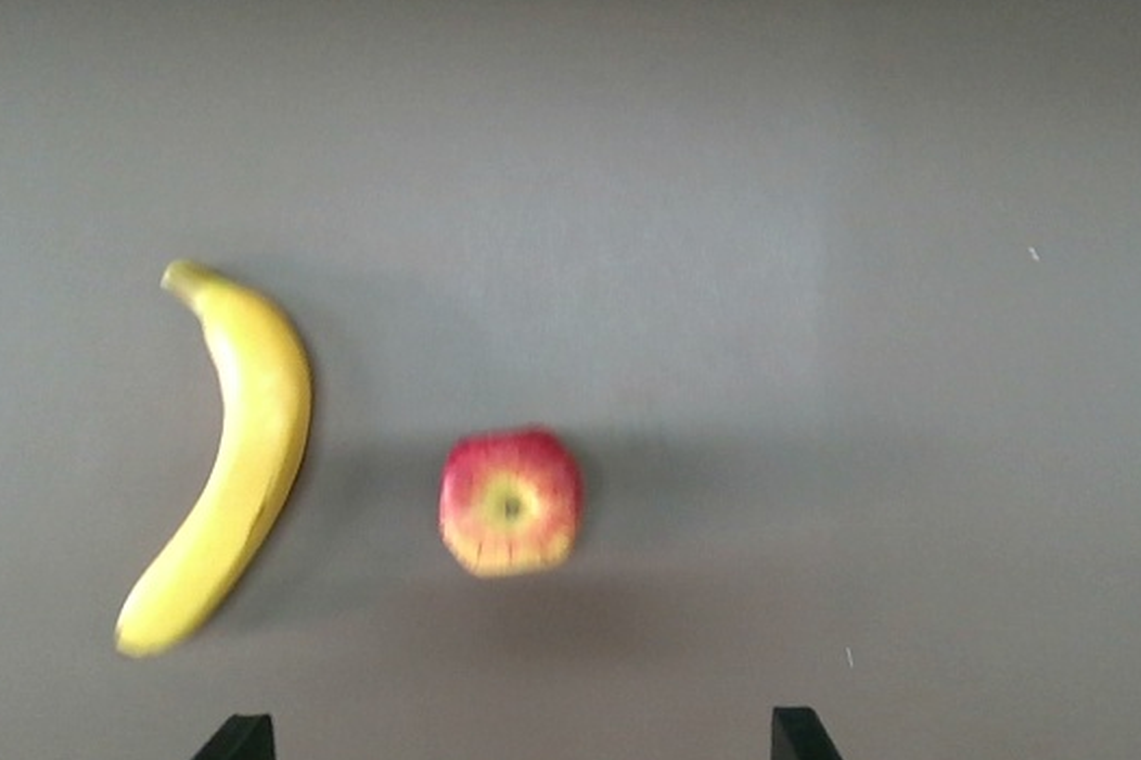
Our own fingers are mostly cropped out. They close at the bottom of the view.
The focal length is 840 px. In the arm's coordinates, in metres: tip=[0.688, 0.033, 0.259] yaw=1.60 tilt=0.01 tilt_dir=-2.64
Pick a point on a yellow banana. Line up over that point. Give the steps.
Yellow banana: at (250, 335)
Spot straight below the gripper: (561, 511)
Offset right in the picture ≈ -0.151 m
Offset up in the picture ≈ 0.081 m
Picture right, in the arm's axes = (cos(yaw), sin(yaw)) = (cos(1.60), sin(1.60)) = (-0.029, 1.000)
Picture up, in the arm's axes = (-sin(yaw), cos(yaw)) = (-1.000, -0.029)
Move = offset right × picture right + offset up × picture up = -0.151 × (-0.029, 1.000) + 0.081 × (-1.000, -0.029) = (-0.077, -0.153) m
Target = tip + move = (0.688, 0.033) + (-0.077, -0.153) = (0.611, -0.120) m
Length of the move = √((-0.077)² + (-0.153)²) = 0.171 m
Lined up before the move (within 0.02 m)? 0.171 ≥ 0.02, so no
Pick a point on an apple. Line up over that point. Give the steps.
Apple: at (510, 483)
Spot straight below the gripper: (561, 511)
Offset right in the picture ≈ -0.023 m
Offset up in the picture ≈ 0.013 m
Picture right, in the arm's axes = (cos(yaw), sin(yaw)) = (cos(1.60), sin(1.60)) = (-0.029, 1.000)
Picture up, in the arm's axes = (-sin(yaw), cos(yaw)) = (-1.000, -0.029)
Move = offset right × picture right + offset up × picture up = -0.023 × (-0.029, 1.000) + 0.013 × (-1.000, -0.029) = (-0.012, -0.023) m
Target = tip + move = (0.688, 0.033) + (-0.012, -0.023) = (0.676, 0.010) m
Length of the move = √((-0.012)² + (-0.023)²) = 0.026 m
Lined up before the move (within 0.02 m)? 0.026 ≥ 0.02, so no
